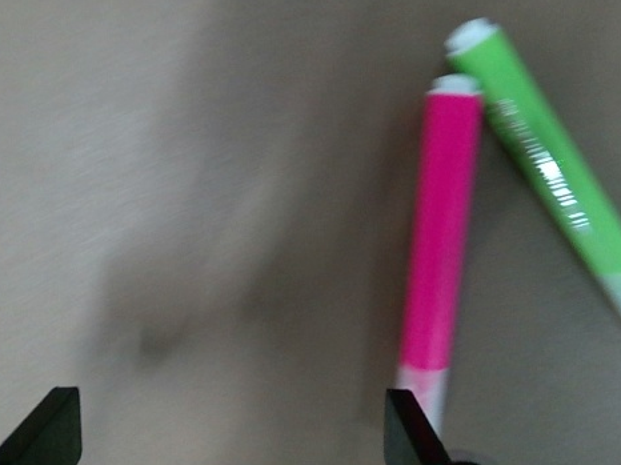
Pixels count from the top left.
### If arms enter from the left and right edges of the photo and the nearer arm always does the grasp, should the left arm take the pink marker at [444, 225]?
No

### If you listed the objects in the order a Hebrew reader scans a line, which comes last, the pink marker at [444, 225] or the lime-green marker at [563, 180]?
The pink marker

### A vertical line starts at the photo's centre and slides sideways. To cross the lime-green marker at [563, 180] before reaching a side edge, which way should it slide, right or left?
Right

